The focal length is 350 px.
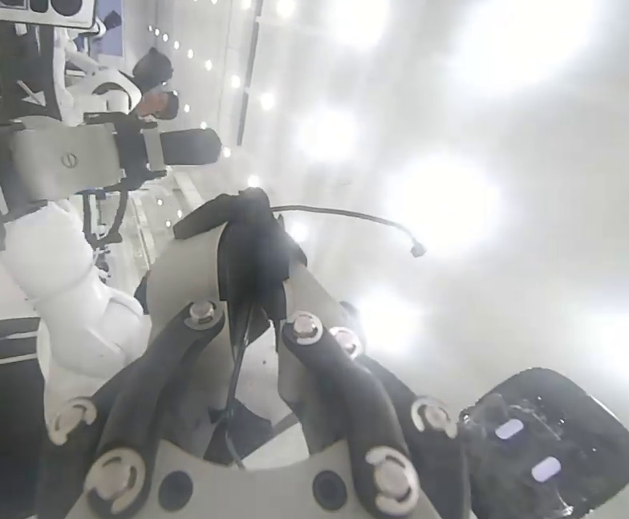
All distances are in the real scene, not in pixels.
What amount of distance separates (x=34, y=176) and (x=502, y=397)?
62.0 cm

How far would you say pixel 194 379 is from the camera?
0.286 ft

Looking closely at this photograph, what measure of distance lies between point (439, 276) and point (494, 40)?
2400 millimetres

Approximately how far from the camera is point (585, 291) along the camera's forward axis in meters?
3.503

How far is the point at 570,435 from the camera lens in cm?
52.0

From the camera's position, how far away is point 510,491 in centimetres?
49.7

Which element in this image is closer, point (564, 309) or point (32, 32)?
point (32, 32)

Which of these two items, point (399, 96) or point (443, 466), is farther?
point (399, 96)

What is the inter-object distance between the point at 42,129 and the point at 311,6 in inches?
229.45

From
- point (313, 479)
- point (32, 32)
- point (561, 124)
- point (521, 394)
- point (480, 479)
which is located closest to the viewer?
point (313, 479)

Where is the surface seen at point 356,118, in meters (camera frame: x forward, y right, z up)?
(4.679, 0.499, 1.862)

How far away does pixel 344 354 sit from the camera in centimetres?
9.0

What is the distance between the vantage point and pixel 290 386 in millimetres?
97

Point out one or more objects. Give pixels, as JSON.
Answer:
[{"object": "tie", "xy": [346, 214]}]

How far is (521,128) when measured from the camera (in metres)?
3.497

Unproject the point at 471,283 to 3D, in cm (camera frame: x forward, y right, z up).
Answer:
(410.9, 159.3, -22.9)

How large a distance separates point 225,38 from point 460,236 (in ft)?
17.675

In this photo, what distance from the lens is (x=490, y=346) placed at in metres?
4.122
